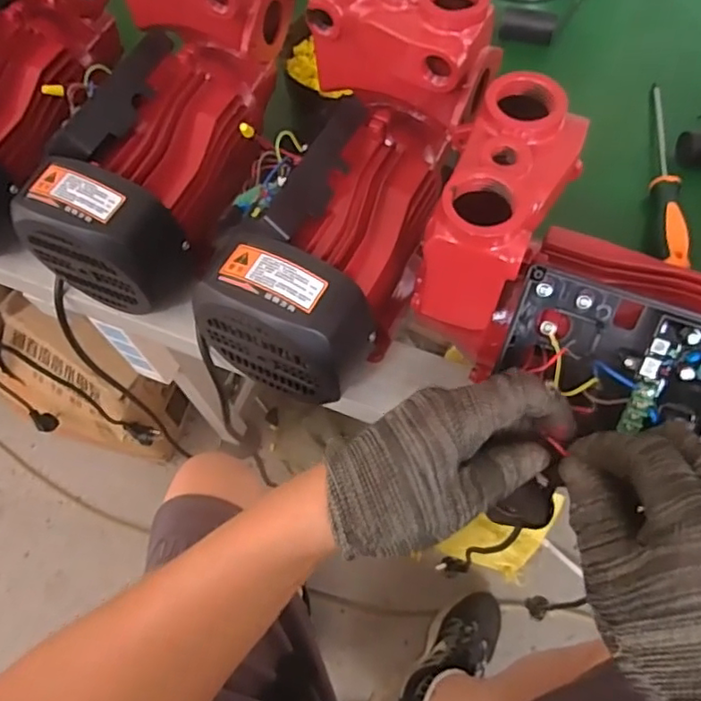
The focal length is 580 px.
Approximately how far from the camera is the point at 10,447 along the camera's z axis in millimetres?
1218

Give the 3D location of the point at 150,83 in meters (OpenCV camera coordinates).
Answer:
(-0.151, -0.202, 0.433)

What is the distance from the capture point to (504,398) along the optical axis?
30.2cm

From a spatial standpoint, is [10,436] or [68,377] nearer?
[68,377]

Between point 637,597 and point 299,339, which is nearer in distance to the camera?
point 637,597

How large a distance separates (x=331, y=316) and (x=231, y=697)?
0.37m

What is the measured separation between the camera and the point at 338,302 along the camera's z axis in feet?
1.17

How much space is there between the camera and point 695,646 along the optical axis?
243 mm

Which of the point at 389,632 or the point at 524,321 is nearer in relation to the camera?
the point at 524,321

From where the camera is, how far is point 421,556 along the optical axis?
1.07 m

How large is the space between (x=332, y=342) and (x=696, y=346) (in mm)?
208

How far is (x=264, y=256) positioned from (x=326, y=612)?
2.893ft

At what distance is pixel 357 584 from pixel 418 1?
0.98 m

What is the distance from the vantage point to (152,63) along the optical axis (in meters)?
0.43

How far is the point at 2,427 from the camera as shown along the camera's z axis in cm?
123.4

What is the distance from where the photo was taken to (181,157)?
432 millimetres

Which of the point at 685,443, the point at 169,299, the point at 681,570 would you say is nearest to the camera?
the point at 681,570

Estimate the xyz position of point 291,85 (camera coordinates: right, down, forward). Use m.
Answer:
(-0.059, -0.264, 0.568)

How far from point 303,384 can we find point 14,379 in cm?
90.5

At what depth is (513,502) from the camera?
0.35 metres

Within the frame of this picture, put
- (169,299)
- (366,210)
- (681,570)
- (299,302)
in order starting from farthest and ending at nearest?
(169,299)
(366,210)
(299,302)
(681,570)

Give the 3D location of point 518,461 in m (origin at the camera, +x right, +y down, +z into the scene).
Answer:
(0.092, 0.061, 0.314)

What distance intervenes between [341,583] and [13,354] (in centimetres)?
74.0
